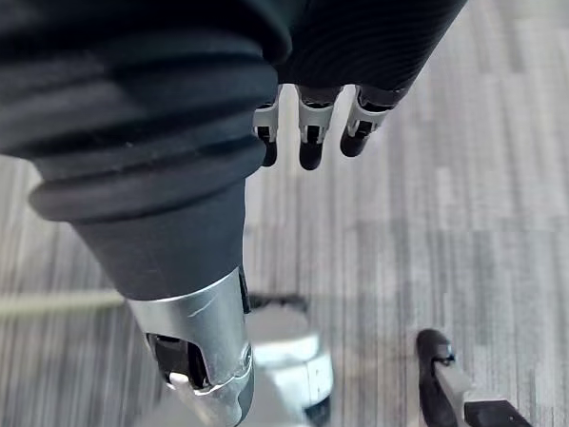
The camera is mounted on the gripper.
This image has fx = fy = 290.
nearest pick (pixel x=552, y=383, pixel x=296, y=25)	pixel x=296, y=25
range pixel x=339, y=309 to pixel x=533, y=252 (cm)	40.2
pixel x=15, y=393 / pixel x=552, y=383 distance (cm)	107.8
Distance (pixel x=475, y=196, pixel x=324, y=238) (cm)	32.4
pixel x=475, y=196 distance from lens (cm)	61.5
viewer distance to pixel x=533, y=252 (cm)	57.9
